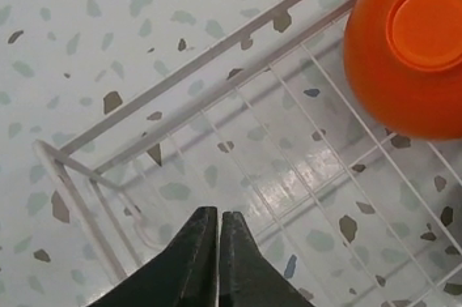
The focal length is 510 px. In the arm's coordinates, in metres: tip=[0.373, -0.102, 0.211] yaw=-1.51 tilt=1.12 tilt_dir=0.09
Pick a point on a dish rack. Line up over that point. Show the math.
Dish rack: pixel (354, 205)
Where the gripper would land: (249, 255)
Gap right in the picture ≈ 0.072 m
Gap up in the picture ≈ 0.033 m
Picture right, in the arm's axes = (cos(yaw), sin(yaw)) = (cos(-1.51), sin(-1.51)) = (0.061, -0.998)
Picture up, in the arm's axes = (-sin(yaw), cos(yaw)) = (0.998, 0.061)
Move = gap right * picture right + gap up * picture up = 0.072 * (0.061, -0.998) + 0.033 * (0.998, 0.061) = (0.037, -0.070) m
Goal = tip + move = (0.373, -0.102) + (0.037, -0.070) = (0.410, -0.172) m
Distance to move = sqrt(0.037^2 + (-0.070)^2) = 0.079 m
Lined up already (within 0.02 m)? 0.079 >= 0.02, so no
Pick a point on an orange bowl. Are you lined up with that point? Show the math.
Orange bowl: pixel (444, 34)
Where the gripper would land: (249, 255)
Gap right in the picture ≈ 0.103 m
Gap up in the picture ≈ 0.102 m
Picture right, in the arm's axes = (cos(yaw), sin(yaw)) = (cos(-1.51), sin(-1.51)) = (0.061, -0.998)
Picture up, in the arm's axes = (-sin(yaw), cos(yaw)) = (0.998, 0.061)
Move = gap right * picture right + gap up * picture up = 0.103 * (0.061, -0.998) + 0.102 * (0.998, 0.061) = (0.108, -0.097) m
Goal = tip + move = (0.373, -0.102) + (0.108, -0.097) = (0.481, -0.199) m
Distance to move = sqrt(0.108^2 + (-0.097)^2) = 0.145 m
Lined up (within 0.02 m)? 0.145 >= 0.02, so no
